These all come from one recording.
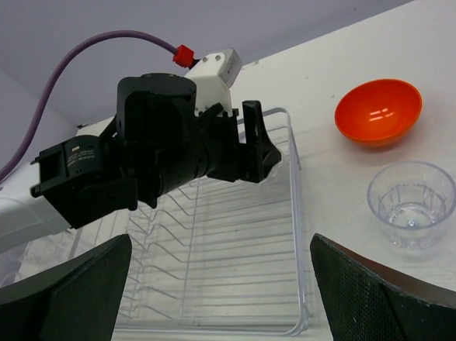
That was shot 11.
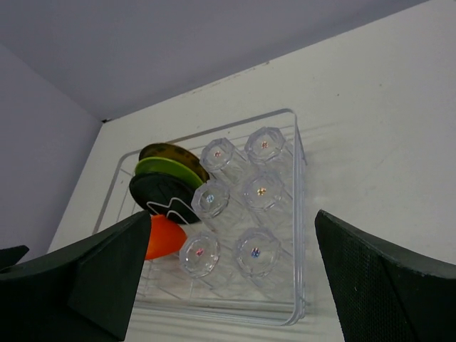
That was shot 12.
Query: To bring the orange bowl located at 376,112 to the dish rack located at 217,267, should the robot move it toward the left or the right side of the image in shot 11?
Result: left
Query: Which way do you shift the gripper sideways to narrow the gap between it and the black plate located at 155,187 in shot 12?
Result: left
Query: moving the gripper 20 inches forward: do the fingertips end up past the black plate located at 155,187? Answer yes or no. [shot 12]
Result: yes
